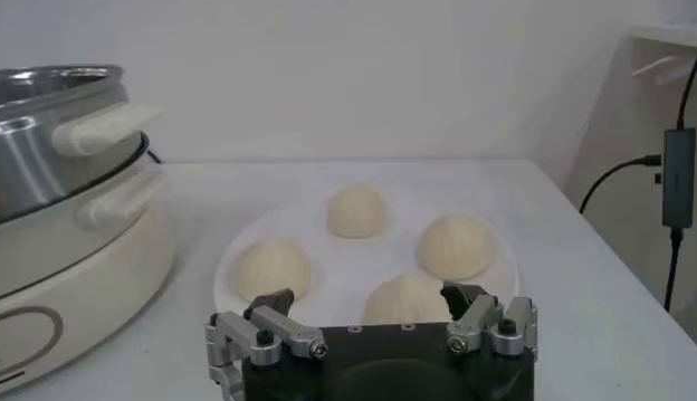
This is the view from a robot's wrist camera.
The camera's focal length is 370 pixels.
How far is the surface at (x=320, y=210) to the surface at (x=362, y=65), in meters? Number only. 0.265
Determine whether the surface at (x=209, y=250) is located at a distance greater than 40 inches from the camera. nope
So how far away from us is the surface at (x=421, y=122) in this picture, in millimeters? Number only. 667
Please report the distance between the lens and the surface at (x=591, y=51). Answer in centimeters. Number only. 58.8
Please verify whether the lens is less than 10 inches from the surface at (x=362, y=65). nope
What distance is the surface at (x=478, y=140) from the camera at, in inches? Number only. 26.7
